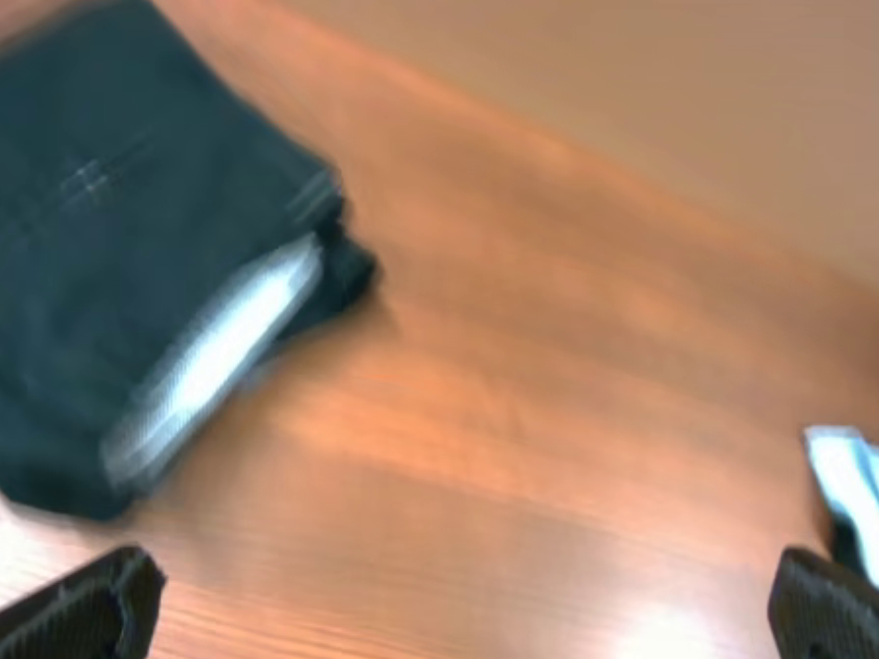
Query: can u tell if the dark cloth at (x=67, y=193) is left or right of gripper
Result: Left, no doubt.
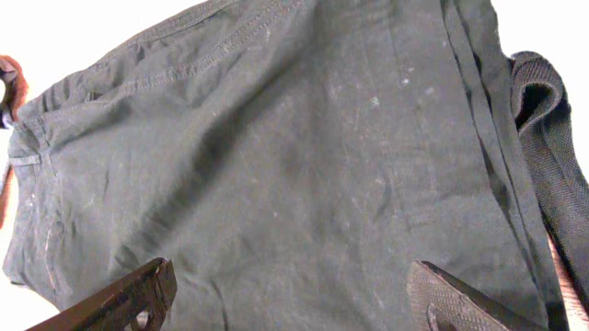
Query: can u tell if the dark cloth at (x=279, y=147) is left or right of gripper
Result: Left, no doubt.
